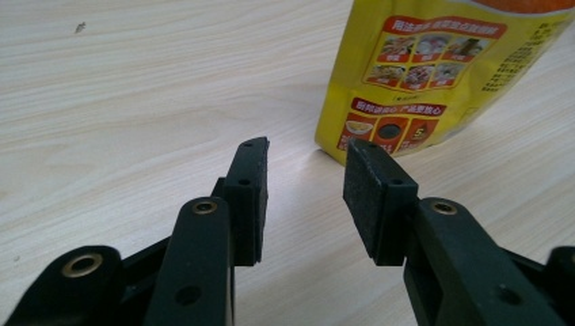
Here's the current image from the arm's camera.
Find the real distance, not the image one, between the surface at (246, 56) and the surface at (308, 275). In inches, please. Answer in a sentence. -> The segment joining the surface at (246, 56) and the surface at (308, 275) has a length of 7.0 in.
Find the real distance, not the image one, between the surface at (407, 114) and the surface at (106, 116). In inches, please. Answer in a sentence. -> The segment joining the surface at (407, 114) and the surface at (106, 116) has a length of 7.2 in.
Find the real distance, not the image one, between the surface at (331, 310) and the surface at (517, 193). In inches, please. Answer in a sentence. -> The segment joining the surface at (331, 310) and the surface at (517, 193) has a length of 5.8 in.
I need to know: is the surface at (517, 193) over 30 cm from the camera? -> no
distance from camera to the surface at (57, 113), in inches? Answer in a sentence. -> The surface at (57, 113) is at a depth of 7.3 in.
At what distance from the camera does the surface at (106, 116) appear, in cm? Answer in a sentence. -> From the lens, the surface at (106, 116) is about 18.8 cm away.
